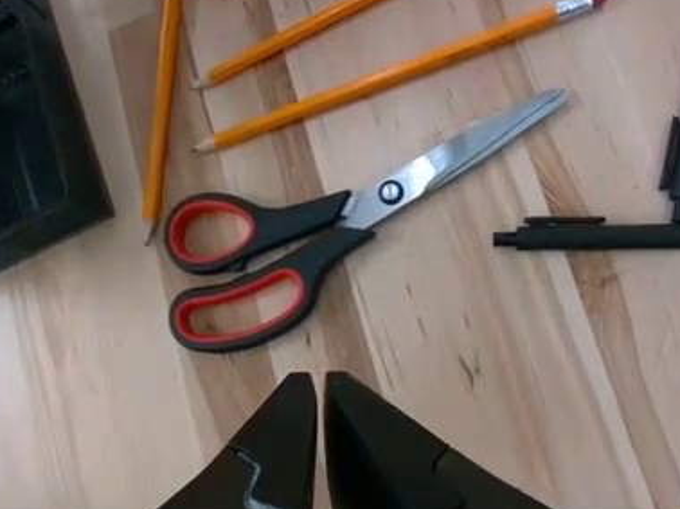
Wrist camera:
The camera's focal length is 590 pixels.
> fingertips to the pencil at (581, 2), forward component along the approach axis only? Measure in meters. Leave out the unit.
0.168
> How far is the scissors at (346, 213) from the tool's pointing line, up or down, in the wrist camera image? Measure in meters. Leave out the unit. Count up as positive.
0.005
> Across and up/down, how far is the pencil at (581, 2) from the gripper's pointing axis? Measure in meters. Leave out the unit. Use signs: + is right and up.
0.115, 0.090
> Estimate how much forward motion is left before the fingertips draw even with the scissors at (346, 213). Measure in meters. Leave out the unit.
0.157
